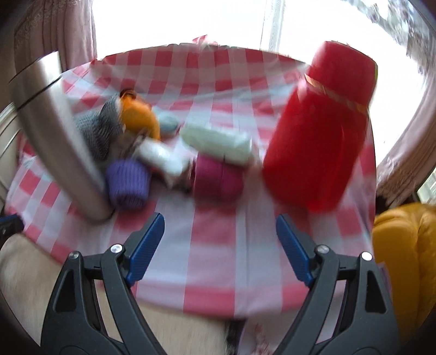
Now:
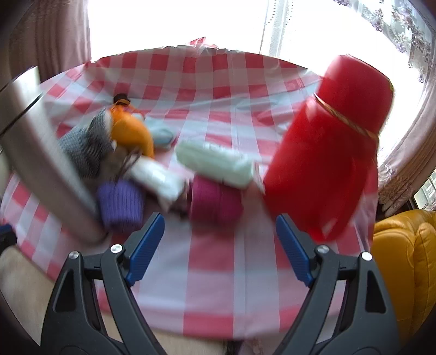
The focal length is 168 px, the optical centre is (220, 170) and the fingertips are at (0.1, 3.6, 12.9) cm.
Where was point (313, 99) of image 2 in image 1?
[304, 80]
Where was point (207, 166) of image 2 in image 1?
[209, 145]
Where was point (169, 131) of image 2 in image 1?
[174, 119]
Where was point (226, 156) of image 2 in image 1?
[226, 134]
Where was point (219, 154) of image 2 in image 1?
[220, 133]
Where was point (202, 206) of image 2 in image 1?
[205, 182]
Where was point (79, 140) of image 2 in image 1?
[91, 121]
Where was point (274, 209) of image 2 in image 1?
[274, 187]
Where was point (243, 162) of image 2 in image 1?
[243, 139]
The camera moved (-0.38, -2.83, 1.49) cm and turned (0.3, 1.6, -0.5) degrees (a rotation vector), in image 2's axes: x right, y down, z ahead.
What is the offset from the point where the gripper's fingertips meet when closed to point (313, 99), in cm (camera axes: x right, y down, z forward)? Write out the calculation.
Same point in image 1: (304, 80)
Lens distortion: too large to triangulate
Estimated depth ≈ 15.1 cm
Right of the camera ≈ 10.2 cm
Down from the camera ≈ -7.7 cm
From the fingertips = (right, down, depth) - fingertips = (10.2, -7.7, 15.1) - (0.1, 3.6, 12.9) = (10.1, -11.3, 2.2) cm
Would the fingertips close on that exact spot? no
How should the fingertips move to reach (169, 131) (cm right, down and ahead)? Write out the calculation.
Same point in image 1: (174, 119)
Lens distortion: too large to triangulate
Estimated depth ≈ 30.7 cm
Right of the camera ≈ -9.8 cm
Down from the camera ≈ -7.5 cm
From the fingertips = (right, down, depth) - fingertips = (-9.8, -7.5, 30.7) - (0.1, 3.6, 12.9) = (-9.9, -11.1, 17.8) cm
Would the fingertips close on that exact spot? no
